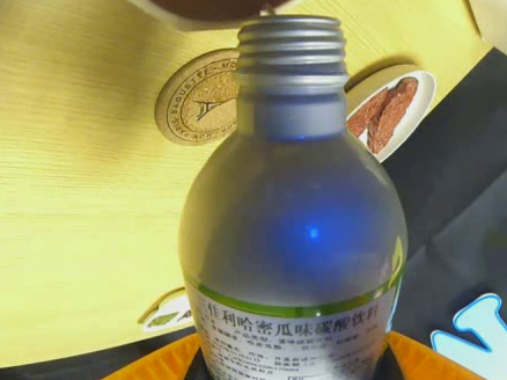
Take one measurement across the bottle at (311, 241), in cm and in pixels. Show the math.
Actual size ≈ 5.6 cm
Endpoints: (181, 218), (403, 258)
Size in pixels = sqrt((403 - 181)^2 + (258 - 218)^2) = 226 px
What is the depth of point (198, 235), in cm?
8.6
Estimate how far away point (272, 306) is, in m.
0.08
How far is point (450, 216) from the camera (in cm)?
64.7
